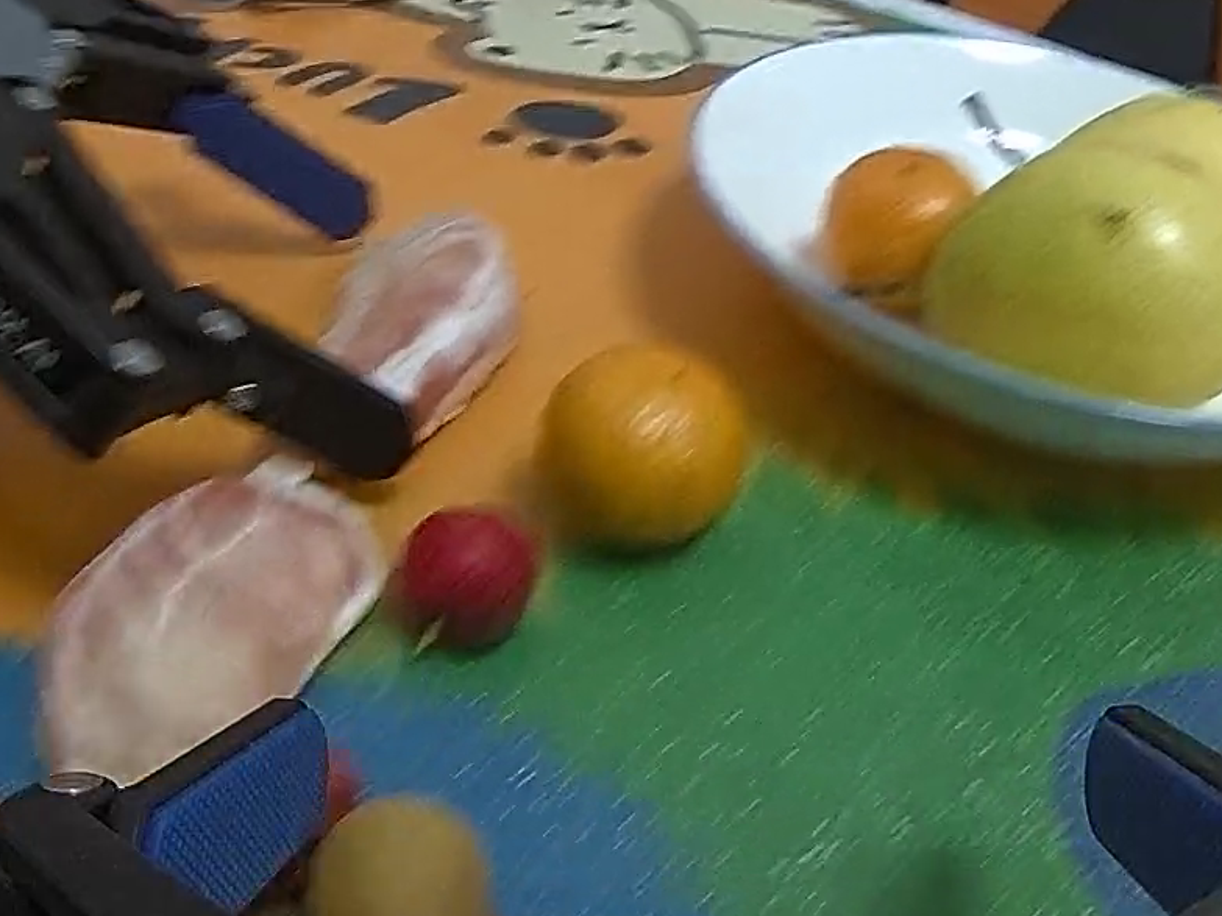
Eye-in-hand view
the small orange at pixel x=643, y=447 width estimate (cm) ... 3.8
